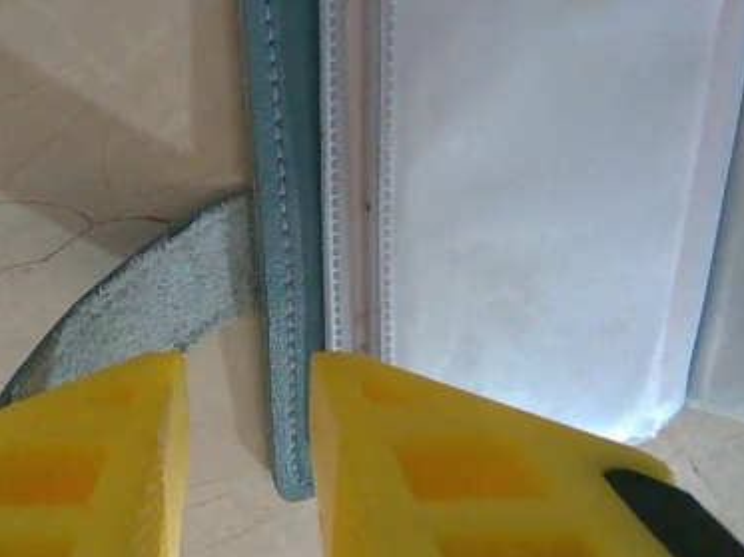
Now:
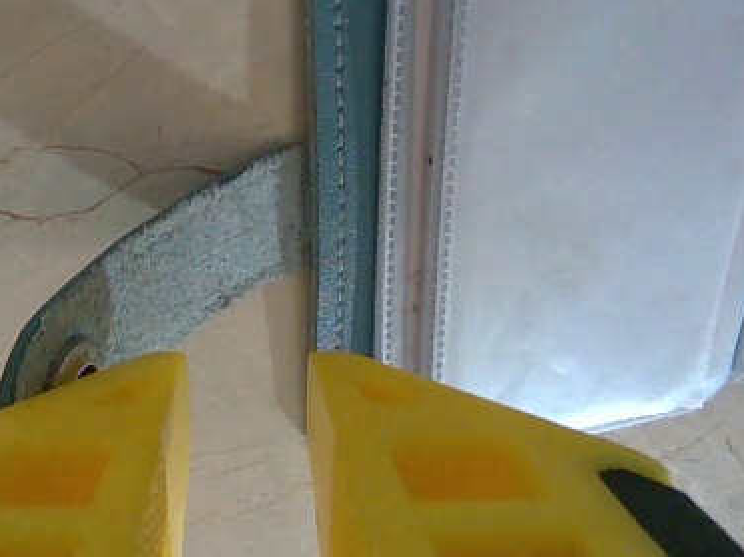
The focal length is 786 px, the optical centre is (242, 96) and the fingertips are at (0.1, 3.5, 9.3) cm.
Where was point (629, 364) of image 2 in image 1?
[580, 393]
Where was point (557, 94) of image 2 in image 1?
[488, 141]
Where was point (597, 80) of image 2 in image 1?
[527, 127]
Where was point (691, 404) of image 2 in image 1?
[643, 432]
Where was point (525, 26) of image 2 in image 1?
[452, 79]
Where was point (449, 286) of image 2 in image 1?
[393, 326]
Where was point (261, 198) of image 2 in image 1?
[210, 246]
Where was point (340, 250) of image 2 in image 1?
[288, 293]
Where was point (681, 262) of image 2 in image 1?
[623, 296]
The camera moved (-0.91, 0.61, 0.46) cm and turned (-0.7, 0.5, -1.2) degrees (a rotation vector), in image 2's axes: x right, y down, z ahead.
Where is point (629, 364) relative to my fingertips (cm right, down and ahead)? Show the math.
Match in image 1: (580, 393)
Lens distortion: small
Corrected for the turn = (580, 393) rotated by (0.7, -0.5, 1.2) degrees = (564, 388)
Parallax in x = 564 - 629 = -65 px
Pixels from centre = 564 - 242 = 322 px
Depth = (focal length × move right - pixels from centre × move ahead) / parallax = (786 × (-0.91) - 322 × 0.46) / (-65) = (-715.26 - 148.12) / (-65) = -863.38 / (-65) = 13.3 cm
Right of the camera = (x - centre x) × depth / focal length = (629 - 242) × 13.3 / 786 = 6.5 cm
Down from the camera = (y - centre y) × depth / focal length = (364 - 96) × 13.3 / 786 = 4.5 cm
Offset = (right, down, depth) - fingertips = (6.5, 4.5, 13.3) - (0.1, 3.5, 9.3) = (6.4, 1.0, 4.0) cm
Between the fingers? no
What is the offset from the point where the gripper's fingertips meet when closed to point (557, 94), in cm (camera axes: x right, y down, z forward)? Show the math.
Match in image 1: (488, 141)
Lens distortion: small
Corrected for the turn = (488, 141) rotated by (0.7, -0.5, 1.2) degrees = (479, 136)
Parallax in x = 479 - 557 = -78 px
Pixels from centre = 479 - 242 = 237 px
Depth = (focal length × move right - pixels from centre × move ahead) / parallax = (786 × (-0.91) - 237 × 0.46) / (-78) = (-715.26 - 109.02) / (-78) = -824.28 / (-78) = 10.6 cm
Right of the camera = (x - centre x) × depth / focal length = (557 - 242) × 10.6 / 786 = 4.2 cm
Down from the camera = (y - centre y) × depth / focal length = (94 - 96) × 10.6 / 786 = 0.0 cm
Offset = (right, down, depth) - fingertips = (4.2, 0.0, 10.6) - (0.1, 3.5, 9.3) = (4.1, -3.5, 1.3) cm
Between the fingers? no
